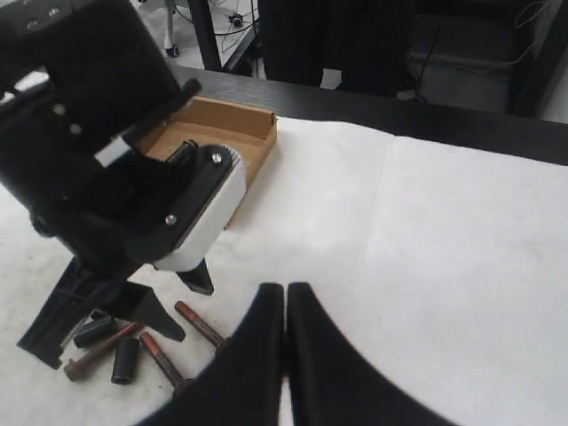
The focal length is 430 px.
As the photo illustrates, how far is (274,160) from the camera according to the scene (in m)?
0.524

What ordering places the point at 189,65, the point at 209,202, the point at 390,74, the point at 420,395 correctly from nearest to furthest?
the point at 209,202 → the point at 420,395 → the point at 390,74 → the point at 189,65

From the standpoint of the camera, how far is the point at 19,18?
0.201 meters

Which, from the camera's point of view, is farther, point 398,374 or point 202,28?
point 202,28

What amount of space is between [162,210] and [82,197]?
4.8 cm

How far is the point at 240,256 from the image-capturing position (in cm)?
44.1

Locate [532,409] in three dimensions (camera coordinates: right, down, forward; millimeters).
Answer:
(188, 165, 334)

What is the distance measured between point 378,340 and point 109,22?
314 millimetres

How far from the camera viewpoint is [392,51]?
916 mm

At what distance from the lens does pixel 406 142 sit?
525 mm

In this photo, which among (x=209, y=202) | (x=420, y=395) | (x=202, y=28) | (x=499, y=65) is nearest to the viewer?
(x=209, y=202)

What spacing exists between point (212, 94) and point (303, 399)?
582mm

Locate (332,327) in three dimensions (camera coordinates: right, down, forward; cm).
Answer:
(1.0, 2.8, 9.2)

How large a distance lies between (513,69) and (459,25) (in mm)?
340

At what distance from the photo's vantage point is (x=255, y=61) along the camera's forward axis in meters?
1.910

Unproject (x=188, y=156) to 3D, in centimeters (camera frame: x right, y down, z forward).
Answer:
(-5.2, -2.0, 23.6)

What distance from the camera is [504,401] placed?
1.112ft

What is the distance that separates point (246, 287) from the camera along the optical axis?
41.8cm

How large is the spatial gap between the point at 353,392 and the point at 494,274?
38.9cm

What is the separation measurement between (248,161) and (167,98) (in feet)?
0.957

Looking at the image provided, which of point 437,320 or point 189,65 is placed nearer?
point 437,320

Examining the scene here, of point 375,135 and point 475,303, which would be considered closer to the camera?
point 475,303

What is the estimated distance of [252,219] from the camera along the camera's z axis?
46.9cm
